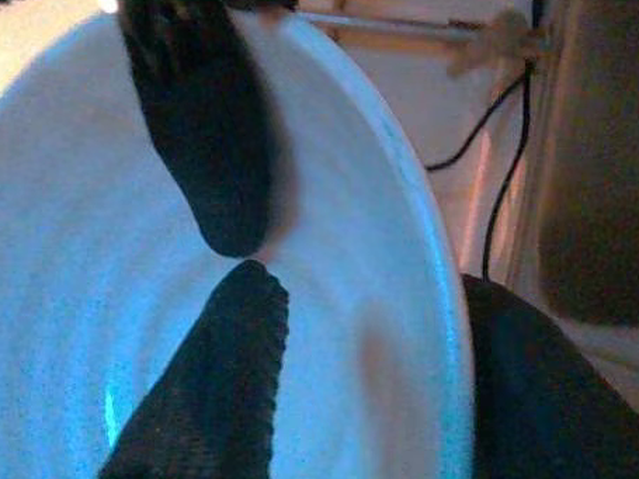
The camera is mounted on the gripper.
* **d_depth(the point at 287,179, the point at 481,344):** 5.4 centimeters
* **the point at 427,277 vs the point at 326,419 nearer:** the point at 427,277
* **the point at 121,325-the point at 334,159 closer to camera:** the point at 334,159
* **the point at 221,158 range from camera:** 12.4 centimeters
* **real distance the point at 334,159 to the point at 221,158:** 2.7 centimeters
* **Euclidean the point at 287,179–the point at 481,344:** 6.7 centimeters
